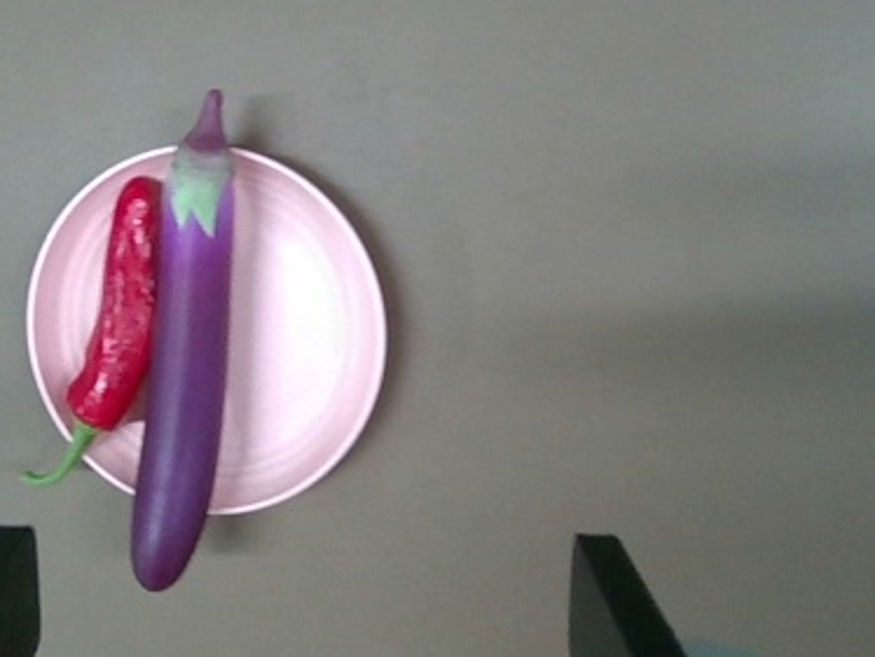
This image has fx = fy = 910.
The approach-axis offset between the TCP and the pink plate seen at [305, 293] is 12.8 in.
The Euclidean distance from the gripper fingertips to the pepper seen at [104, 391] is 13.1 in.
The distance separating the purple eggplant seen at [193, 333] from the fingertips is 11.6 in.
The off-center distance of the pink plate seen at [305, 293] from the gripper centerline is 0.8 in left.
